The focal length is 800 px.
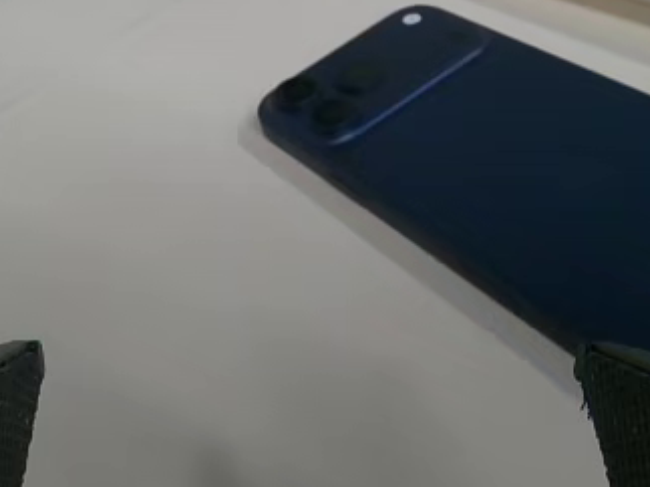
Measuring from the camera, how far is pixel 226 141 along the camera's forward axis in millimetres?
250

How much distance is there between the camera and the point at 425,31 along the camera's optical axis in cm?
26.5

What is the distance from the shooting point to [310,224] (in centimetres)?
21.9

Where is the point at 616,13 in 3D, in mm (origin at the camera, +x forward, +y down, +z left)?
(260, -71, -89)

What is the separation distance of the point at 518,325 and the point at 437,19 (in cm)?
12.4

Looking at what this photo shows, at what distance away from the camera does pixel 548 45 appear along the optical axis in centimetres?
25.6

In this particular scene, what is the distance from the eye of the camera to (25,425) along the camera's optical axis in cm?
9.2

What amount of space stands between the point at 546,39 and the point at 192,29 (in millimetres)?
128

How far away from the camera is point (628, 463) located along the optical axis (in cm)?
9.3

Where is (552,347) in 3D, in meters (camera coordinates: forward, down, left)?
(0.179, 0.023, -0.049)

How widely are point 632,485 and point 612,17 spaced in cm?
19.9

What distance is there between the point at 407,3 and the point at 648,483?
0.741ft

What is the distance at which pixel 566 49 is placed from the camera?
0.25 metres

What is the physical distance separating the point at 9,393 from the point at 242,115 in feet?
0.60

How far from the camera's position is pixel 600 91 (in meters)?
0.23

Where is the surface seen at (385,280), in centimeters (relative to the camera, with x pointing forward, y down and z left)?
(20.0, 1.0, -1.5)

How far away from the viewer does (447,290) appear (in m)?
0.19
